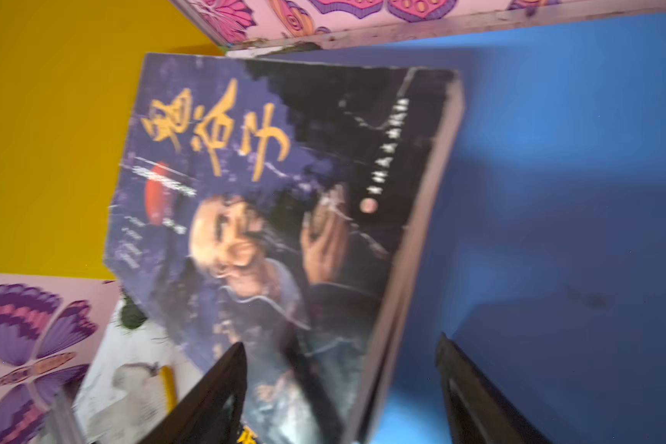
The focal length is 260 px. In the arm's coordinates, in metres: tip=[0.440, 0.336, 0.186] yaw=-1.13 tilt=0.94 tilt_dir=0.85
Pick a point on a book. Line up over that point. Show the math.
Book: at (281, 167)
Going straight down, the gripper lands at: (337, 357)
Gap right in the picture: about -0.021 m
Gap up in the picture: about 0.072 m
Picture right, in the arm's axes = (cos(yaw), sin(yaw)) = (cos(-1.13), sin(-1.13)) = (0.427, -0.904)
Picture up, in the arm's axes = (-sin(yaw), cos(yaw)) = (0.904, 0.427)
Move = gap right * picture right + gap up * picture up = -0.021 * (0.427, -0.904) + 0.072 * (0.904, 0.427) = (0.056, 0.050) m
Target = tip + move = (0.440, 0.336) + (0.056, 0.050) = (0.496, 0.386) m
Distance to move = sqrt(0.056^2 + 0.050^2) = 0.075 m
Lined up to begin with (within 0.02 m)? 0.075 >= 0.02, so no
